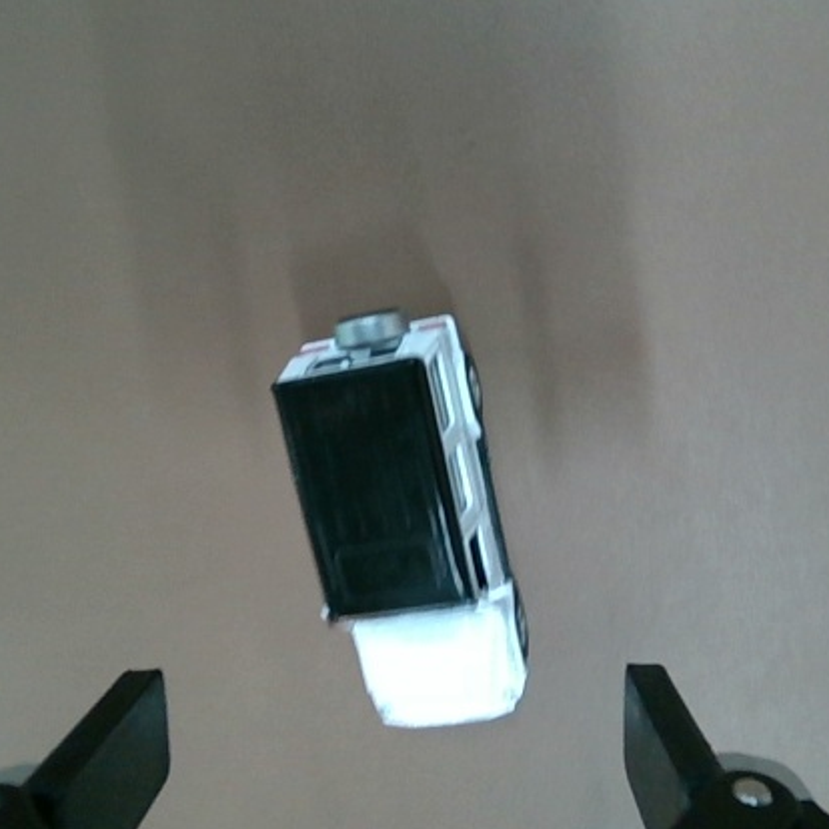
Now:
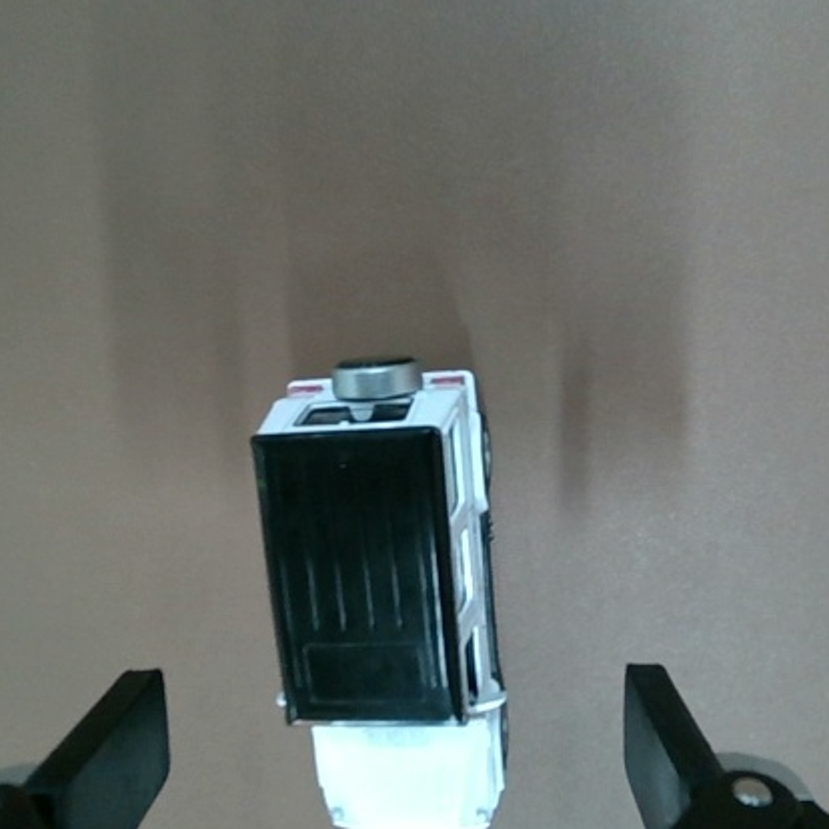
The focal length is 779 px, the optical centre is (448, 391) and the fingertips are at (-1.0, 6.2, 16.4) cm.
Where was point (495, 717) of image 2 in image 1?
[509, 608]
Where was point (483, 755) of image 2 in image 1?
[502, 642]
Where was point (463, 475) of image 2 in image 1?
[452, 401]
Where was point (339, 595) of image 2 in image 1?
[358, 507]
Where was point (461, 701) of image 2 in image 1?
[472, 588]
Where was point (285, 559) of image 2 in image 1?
[310, 481]
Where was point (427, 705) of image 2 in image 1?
[442, 592]
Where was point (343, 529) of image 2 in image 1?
[354, 451]
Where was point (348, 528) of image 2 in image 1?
[357, 449]
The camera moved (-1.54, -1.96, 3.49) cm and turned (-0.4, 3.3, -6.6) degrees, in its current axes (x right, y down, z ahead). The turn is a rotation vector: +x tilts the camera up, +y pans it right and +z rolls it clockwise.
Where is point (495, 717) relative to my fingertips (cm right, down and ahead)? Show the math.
Same point in image 1: (509, 608)
Lens distortion: small
Corrected for the turn = (509, 608) rotated by (0.4, -3.3, 6.6) degrees = (439, 605)
Parallax in y = 605 − 717 = -112 px
Pixels from centre = 605 − 391 = 214 px
Depth = (focal length × move down − pixels from centre × move ahead) / parallax = (779 × (-1.96) − 214 × 3.49) / (-112) = (-1526.84 − 746.86) / (-112) = -2273.7 / (-112) = 20.3 cm
Right of the camera = (x − centre x) × depth / focal length = (495 − 448) × 20.3 / 779 = 1.2 cm
Down from the camera = (y − centre y) × depth / focal length = (717 − 391) × 20.3 / 779 = 8.5 cm
From the fingertips = (right, down, depth) − fingertips = (1.2, 8.5, 20.3) − (-1.0, 6.2, 16.4) = (2.2, 2.3, 3.9) cm
Between the fingers? no
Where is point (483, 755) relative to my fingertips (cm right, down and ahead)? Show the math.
Same point in image 1: (502, 642)
Lens distortion: small
Corrected for the turn = (502, 642) rotated by (0.4, -3.3, 6.6) degrees = (428, 638)
Parallax in y = 638 − 755 = -117 px
Pixels from centre = 638 − 391 = 247 px
Depth = (focal length × move down − pixels from centre × move ahead) / parallax = (779 × (-1.96) − 247 × 3.49) / (-117) = (-1526.84 − 862.03) / (-117) = -2388.87 / (-117) = 20.4 cm
Right of the camera = (x − centre x) × depth / focal length = (483 − 448) × 20.4 / 779 = 0.9 cm
Down from the camera = (y − centre y) × depth / focal length = (755 − 391) × 20.4 / 779 = 9.5 cm
From the fingertips = (right, down, depth) − fingertips = (0.9, 9.5, 20.4) − (-1.0, 6.2, 16.4) = (1.9, 3.3, 4.0) cm
Between the fingers? no
